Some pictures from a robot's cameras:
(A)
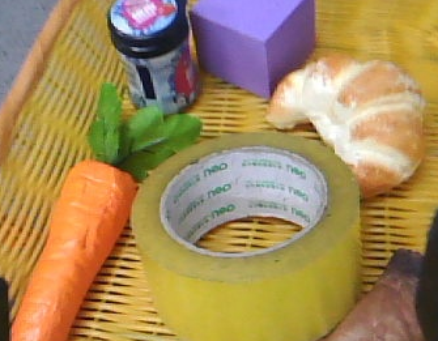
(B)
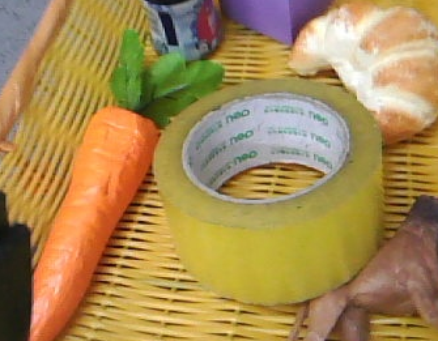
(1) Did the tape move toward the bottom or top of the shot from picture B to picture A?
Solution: Bottom.
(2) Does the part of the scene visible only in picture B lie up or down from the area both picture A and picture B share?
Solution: Down.
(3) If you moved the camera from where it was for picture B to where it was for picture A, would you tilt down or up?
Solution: Up.
